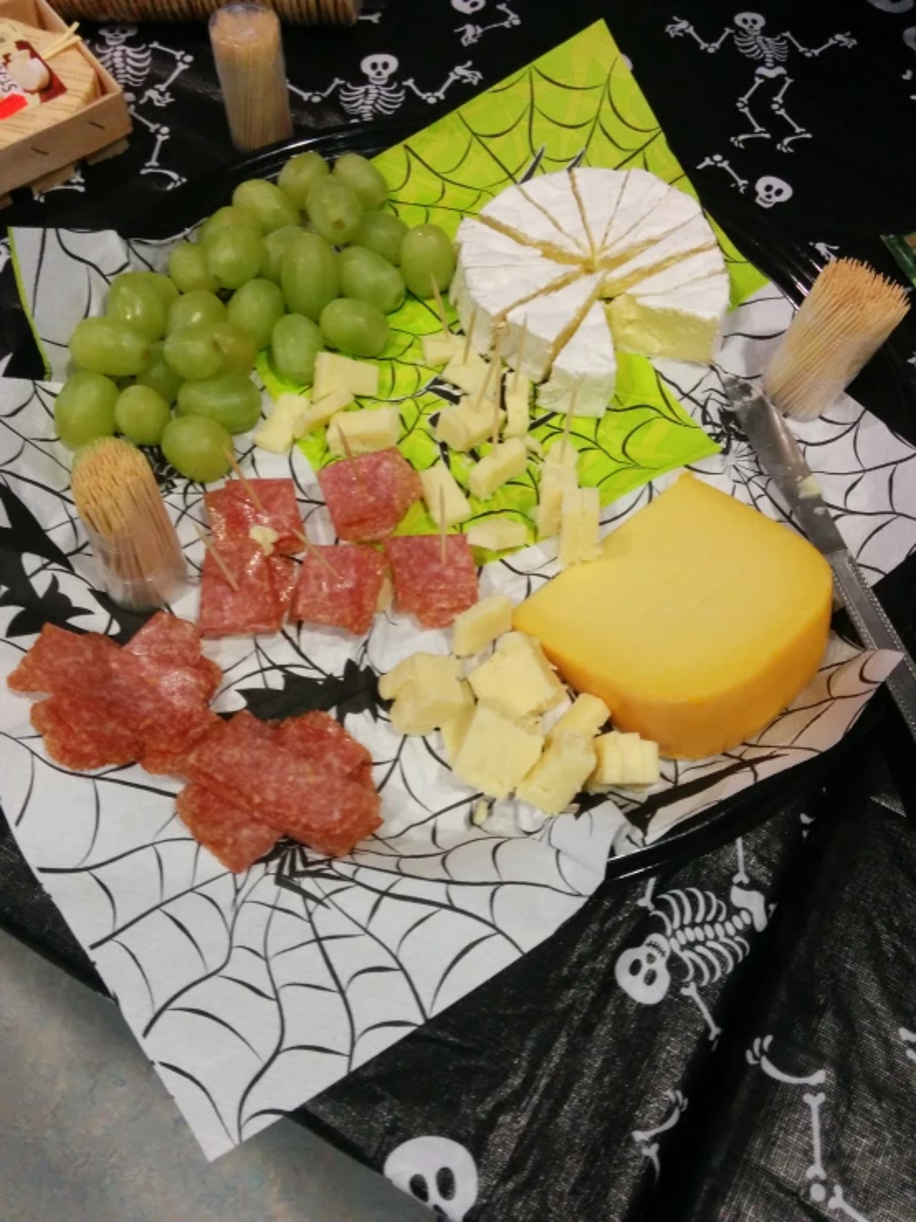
Seen from the camera, the pale cheese cube at [496, 751] lies at a depth of 48.7 cm.
The green grape at [310, 275] lies at roughly 56.7 cm from the camera.
The camera is separated from the green paper with web design at [460, 186] by 62.8 cm.
The true length of the green grape at [310, 275], not its pixel size, is 3.6 cm.
Measured point to point, the green paper with web design at [460, 186] and the pale cheese cube at [496, 751] are 28.3 cm apart.
A grasp on the pale cheese cube at [496, 751] requires a jaw opening of about 2.8 cm.
Physically, the bunch of green grapes at [247, 308] is about 16.6 cm in length.
